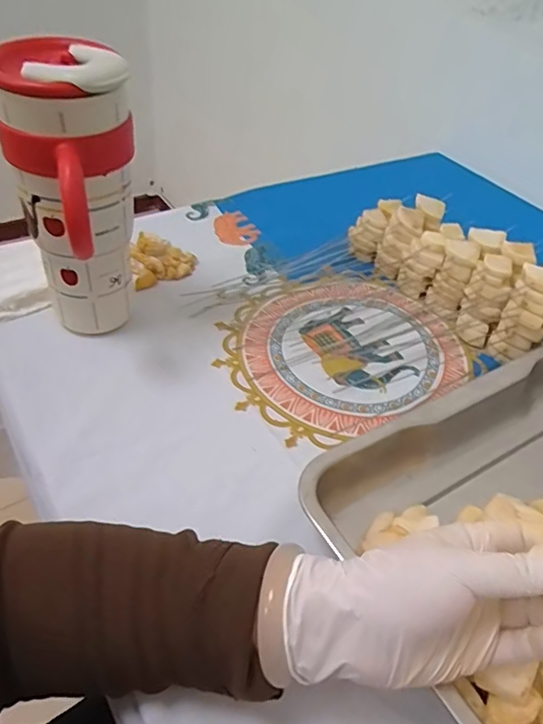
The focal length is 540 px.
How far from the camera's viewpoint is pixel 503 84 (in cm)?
82.6

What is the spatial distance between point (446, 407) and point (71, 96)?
37.0 cm

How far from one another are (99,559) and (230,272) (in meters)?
0.39

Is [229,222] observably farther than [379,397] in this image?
Yes

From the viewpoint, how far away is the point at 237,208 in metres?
0.75

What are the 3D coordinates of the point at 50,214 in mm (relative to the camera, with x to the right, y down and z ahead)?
(-183, -122, 443)

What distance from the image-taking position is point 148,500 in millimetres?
425

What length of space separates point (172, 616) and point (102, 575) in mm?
51

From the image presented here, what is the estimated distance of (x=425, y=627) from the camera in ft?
0.85

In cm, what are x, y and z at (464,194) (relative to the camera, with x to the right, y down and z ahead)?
(30.4, -26.5, 85.8)

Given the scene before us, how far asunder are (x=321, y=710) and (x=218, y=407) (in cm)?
25.7

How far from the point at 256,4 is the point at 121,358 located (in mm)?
1614

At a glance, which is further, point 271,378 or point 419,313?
point 419,313

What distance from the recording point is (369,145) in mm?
1834

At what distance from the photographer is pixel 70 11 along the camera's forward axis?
1.14 meters

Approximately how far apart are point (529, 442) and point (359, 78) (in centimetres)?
161.5

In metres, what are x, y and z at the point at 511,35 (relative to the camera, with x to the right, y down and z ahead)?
(0.345, -0.469, 0.788)

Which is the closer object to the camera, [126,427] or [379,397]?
[126,427]

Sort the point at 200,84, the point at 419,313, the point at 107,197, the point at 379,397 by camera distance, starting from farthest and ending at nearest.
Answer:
the point at 200,84
the point at 419,313
the point at 379,397
the point at 107,197

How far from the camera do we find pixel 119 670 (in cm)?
28.8

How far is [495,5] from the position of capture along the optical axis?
2.629 ft

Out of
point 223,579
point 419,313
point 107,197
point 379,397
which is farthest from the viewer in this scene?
point 419,313

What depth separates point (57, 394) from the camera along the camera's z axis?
0.48m
